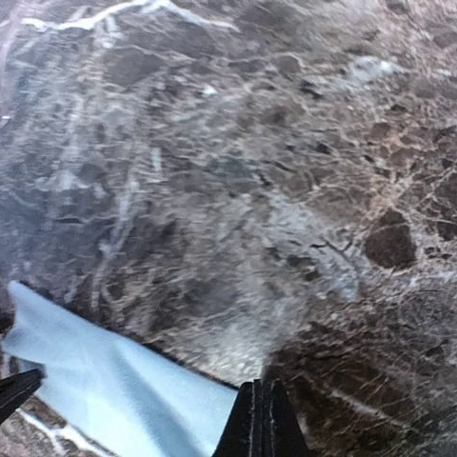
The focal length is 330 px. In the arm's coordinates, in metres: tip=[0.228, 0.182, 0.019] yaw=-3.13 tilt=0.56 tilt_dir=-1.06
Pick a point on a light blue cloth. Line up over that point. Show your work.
Light blue cloth: pixel (129, 397)
Going straight down, the gripper lands at: (268, 385)
Error right in the picture ~ -0.060 m
Error up in the picture ~ -0.017 m
Picture right, in the arm's axes = (cos(yaw), sin(yaw)) = (cos(-3.13), sin(-3.13)) = (-1.000, -0.012)
Picture up, in the arm's axes = (-sin(yaw), cos(yaw)) = (0.012, -1.000)
Move = error right * picture right + error up * picture up = -0.060 * (-1.000, -0.012) + (-0.017) * (0.012, -1.000) = (0.060, 0.018) m
Target = tip + move = (0.228, 0.182) + (0.060, 0.018) = (0.288, 0.200) m
Distance to move = sqrt(0.060**2 + 0.018**2) = 0.063 m
Lined up before the move (within 0.02 m)? 0.063 >= 0.02, so no
